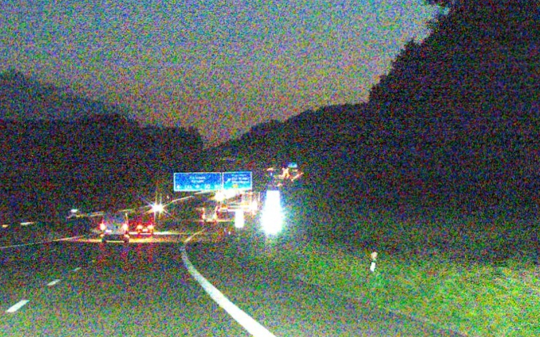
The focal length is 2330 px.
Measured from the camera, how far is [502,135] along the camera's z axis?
248 feet

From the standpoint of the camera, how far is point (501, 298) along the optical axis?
34.1 m

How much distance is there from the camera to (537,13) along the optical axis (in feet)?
252

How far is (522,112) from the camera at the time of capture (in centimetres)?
7619

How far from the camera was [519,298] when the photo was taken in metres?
33.0

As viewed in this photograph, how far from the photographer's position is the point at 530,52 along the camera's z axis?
75064mm

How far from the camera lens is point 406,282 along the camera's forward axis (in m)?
47.0

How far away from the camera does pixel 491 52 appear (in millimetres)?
77069
